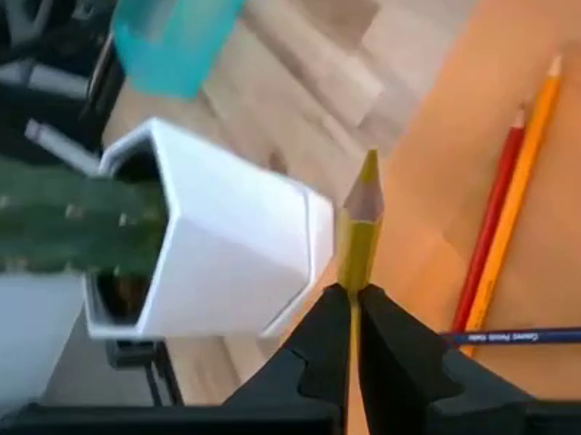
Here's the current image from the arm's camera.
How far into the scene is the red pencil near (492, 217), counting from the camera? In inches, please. 9.8 in
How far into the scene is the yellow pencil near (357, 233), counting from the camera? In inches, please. 3.8 in
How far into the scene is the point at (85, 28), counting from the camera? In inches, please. 27.7 in
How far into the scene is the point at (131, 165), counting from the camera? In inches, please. 12.8 in
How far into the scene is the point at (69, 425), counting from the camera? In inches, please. 1.3 in
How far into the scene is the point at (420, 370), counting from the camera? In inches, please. 2.6 in
